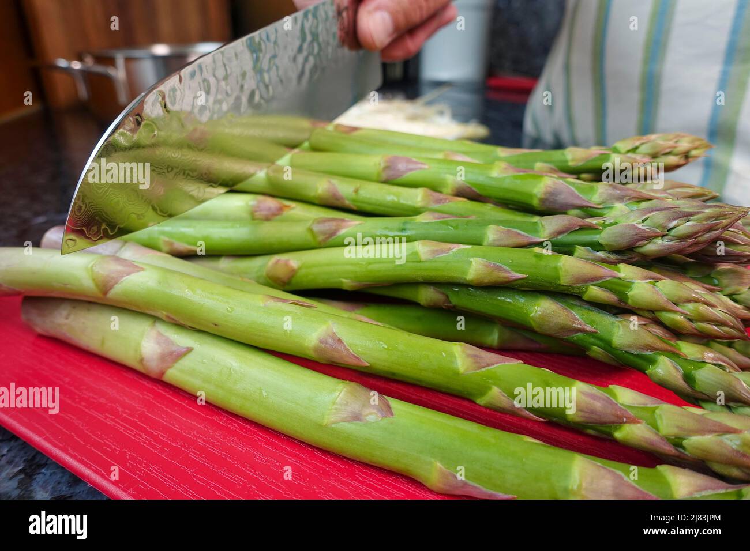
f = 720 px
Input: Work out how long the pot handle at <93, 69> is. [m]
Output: Roughly 0.096 m.
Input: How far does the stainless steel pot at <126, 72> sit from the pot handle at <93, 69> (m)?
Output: roughly 0.034 m
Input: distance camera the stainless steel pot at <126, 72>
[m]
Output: It's roughly 0.754 m from the lens.
